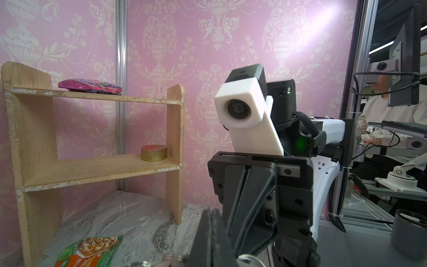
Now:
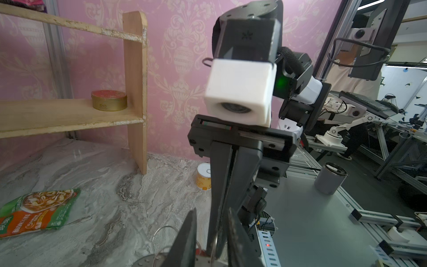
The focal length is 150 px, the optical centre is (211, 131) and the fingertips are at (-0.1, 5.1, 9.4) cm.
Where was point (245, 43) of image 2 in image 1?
[240, 75]
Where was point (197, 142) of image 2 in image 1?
[215, 171]
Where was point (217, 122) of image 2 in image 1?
[234, 154]
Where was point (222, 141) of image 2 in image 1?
[236, 164]
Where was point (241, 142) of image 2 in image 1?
[254, 163]
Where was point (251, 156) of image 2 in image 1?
[263, 172]
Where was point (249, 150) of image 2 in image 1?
[262, 168]
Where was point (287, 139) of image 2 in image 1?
[301, 165]
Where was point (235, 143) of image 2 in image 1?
[249, 164]
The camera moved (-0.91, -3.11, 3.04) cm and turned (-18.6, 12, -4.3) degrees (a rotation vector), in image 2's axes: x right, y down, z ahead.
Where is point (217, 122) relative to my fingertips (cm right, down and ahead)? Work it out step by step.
In image 1: (234, 154)
Lens distortion: small, but non-square pixels can throw off triangulation
Depth by eye: about 14.9 cm
Right of the camera = (x - centre x) * depth / focal length = (217 - 211) * 14.9 / 150 = 0.6 cm
Down from the camera = (y - centre y) * depth / focal length = (122 - 131) * 14.9 / 150 = -0.9 cm
From the fingertips = (right, down, depth) - fingertips = (0.6, -0.9, 14.9) - (-0.1, 5.1, 9.4) = (0.7, -6.0, 5.5) cm
Between the fingers? no
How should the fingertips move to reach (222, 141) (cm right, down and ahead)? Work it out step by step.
In image 1: (236, 164)
Lens distortion: small, but non-square pixels can throw off triangulation
Depth by eye: about 13.5 cm
Right of the camera = (x - centre x) * depth / focal length = (222 - 211) * 13.5 / 150 = 1.0 cm
Down from the camera = (y - centre y) * depth / focal length = (141 - 131) * 13.5 / 150 = 0.9 cm
From the fingertips = (right, down, depth) - fingertips = (1.0, 0.9, 13.5) - (-0.1, 5.1, 9.4) = (1.1, -4.2, 4.1) cm
Between the fingers? no
